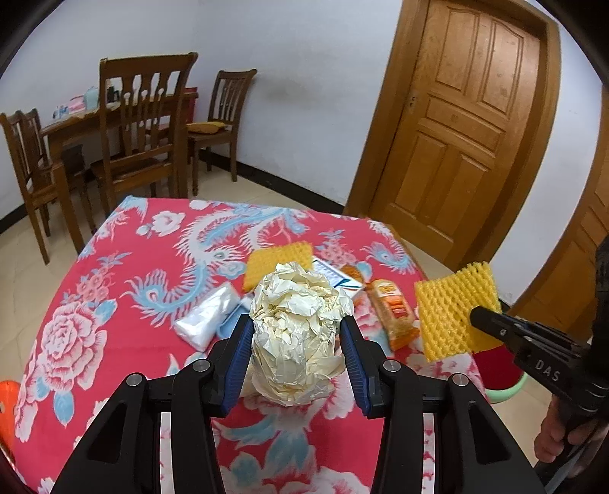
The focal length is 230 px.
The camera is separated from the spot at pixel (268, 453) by 141 millimeters.
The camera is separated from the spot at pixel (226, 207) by 404 millimeters.
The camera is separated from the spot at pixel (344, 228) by 430 millimeters.
